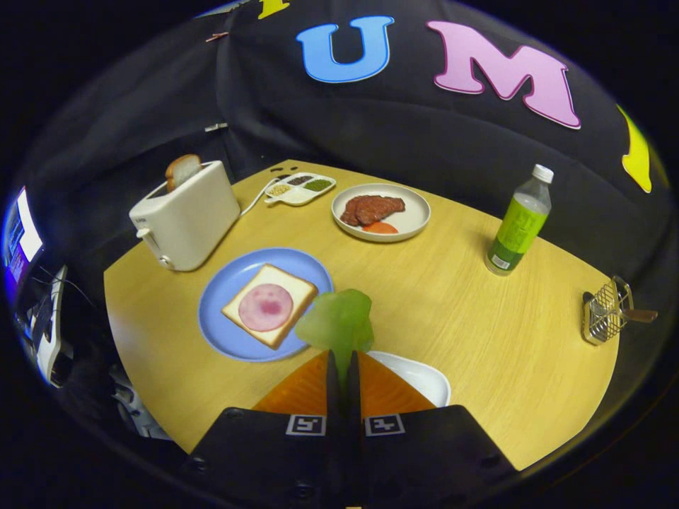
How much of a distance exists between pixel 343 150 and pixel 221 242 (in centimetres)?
49.3

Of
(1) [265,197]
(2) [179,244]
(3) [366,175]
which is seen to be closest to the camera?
(2) [179,244]

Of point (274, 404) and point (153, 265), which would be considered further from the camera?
point (153, 265)

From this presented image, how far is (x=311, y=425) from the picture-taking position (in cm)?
5.9

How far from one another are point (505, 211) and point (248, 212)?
643 millimetres

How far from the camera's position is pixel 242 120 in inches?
32.35

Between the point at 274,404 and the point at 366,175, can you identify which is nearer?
the point at 274,404

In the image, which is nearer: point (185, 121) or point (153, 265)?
point (153, 265)

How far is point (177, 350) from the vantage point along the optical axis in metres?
0.258

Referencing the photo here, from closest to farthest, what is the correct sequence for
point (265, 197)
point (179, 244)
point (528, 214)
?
point (528, 214), point (179, 244), point (265, 197)

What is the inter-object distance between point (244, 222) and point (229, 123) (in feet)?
2.592

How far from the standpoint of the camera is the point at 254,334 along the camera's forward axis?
261mm

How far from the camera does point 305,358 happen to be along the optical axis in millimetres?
254

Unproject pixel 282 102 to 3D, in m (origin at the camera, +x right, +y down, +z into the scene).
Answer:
(-0.213, -0.647, 0.658)

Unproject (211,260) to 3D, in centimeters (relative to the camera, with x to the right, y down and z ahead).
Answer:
(-25.0, 1.1, 40.4)

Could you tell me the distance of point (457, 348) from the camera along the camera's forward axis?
0.245 meters

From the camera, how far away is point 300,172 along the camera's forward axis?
64.7 centimetres

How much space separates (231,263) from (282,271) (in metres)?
0.091

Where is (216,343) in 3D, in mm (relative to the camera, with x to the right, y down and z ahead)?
(-166, 133, 256)

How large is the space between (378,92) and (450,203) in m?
0.388

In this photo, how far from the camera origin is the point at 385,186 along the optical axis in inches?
20.33

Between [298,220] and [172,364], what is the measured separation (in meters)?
0.394

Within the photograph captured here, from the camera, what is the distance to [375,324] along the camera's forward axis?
0.286m
